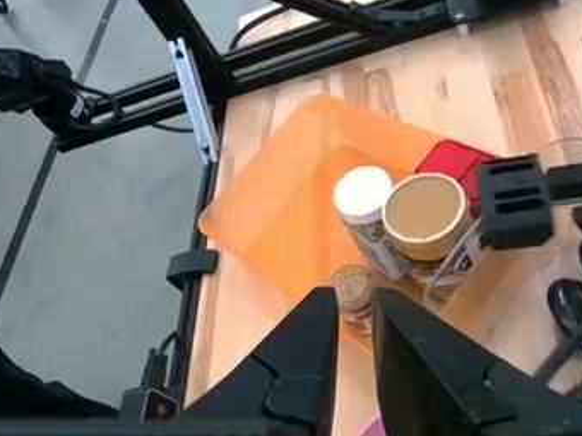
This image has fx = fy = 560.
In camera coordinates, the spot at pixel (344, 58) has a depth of 0.681 m.
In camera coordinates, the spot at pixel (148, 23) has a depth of 2.982 m.
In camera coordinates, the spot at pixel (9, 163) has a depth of 2.729 m.
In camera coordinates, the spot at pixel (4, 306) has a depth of 2.123 m.
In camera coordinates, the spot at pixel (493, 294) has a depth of 0.440 m.
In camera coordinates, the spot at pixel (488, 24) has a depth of 0.616 m.
